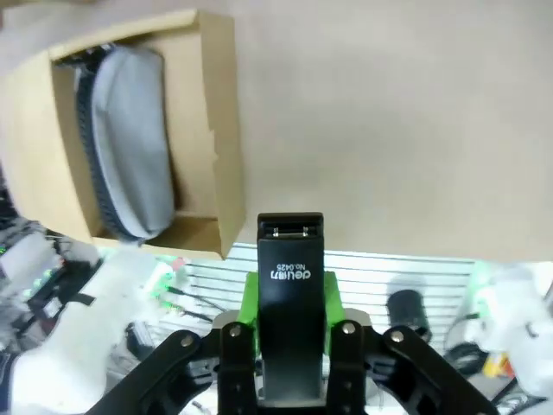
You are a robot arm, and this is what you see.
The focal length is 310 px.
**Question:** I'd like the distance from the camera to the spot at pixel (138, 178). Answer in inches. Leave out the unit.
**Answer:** 12.0

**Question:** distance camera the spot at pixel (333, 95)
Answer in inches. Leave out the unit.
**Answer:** 11.9

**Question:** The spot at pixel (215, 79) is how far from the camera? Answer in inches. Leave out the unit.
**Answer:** 10.2

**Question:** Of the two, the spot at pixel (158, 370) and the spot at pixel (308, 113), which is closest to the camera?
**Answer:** spot at pixel (158, 370)

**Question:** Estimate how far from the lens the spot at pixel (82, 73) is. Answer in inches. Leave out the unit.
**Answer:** 9.6

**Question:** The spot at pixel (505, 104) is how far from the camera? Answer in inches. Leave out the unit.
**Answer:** 10.4

